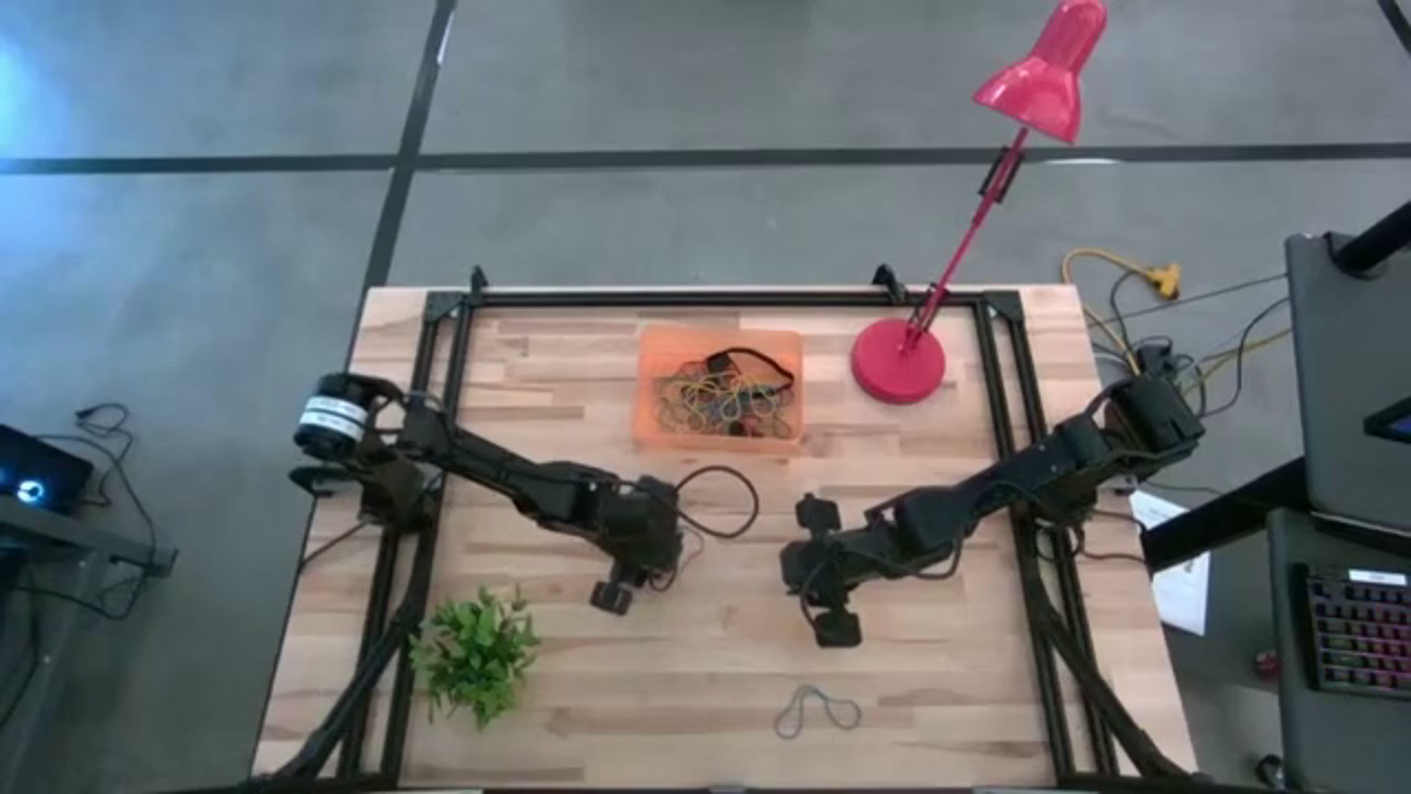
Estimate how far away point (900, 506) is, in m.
0.772
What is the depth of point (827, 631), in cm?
84.0
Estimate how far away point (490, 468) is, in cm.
73.2
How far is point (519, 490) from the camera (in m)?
0.762
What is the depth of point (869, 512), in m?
0.787
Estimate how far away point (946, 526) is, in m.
0.739
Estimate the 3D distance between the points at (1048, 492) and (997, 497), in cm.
22.5
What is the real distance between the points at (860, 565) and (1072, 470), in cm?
23.2
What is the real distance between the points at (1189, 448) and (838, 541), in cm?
34.4
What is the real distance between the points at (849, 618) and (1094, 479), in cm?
32.7
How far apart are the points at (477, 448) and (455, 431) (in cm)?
2.9
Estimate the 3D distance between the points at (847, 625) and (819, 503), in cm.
15.5
